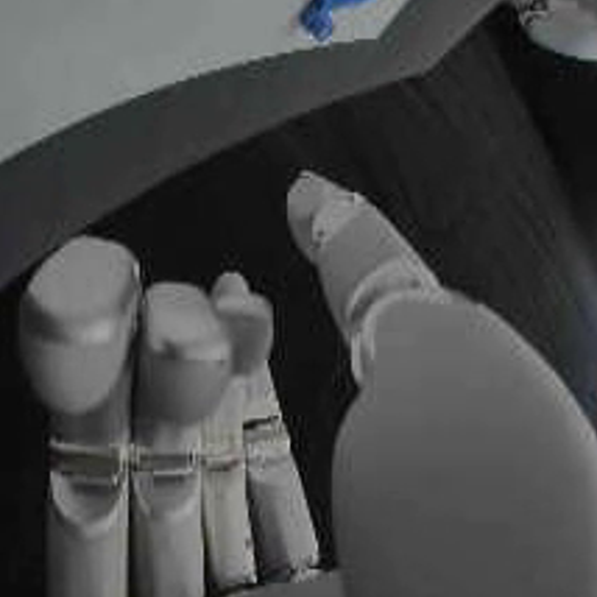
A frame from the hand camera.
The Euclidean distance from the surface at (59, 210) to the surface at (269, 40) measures 0.169 meters.
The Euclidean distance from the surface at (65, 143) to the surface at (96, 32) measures 0.077 meters.
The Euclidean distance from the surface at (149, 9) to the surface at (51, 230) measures 0.153 meters.
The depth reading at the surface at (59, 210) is 0.230 meters.
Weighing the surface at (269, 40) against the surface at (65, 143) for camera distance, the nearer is the surface at (65, 143).
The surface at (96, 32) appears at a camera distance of 0.135 meters.
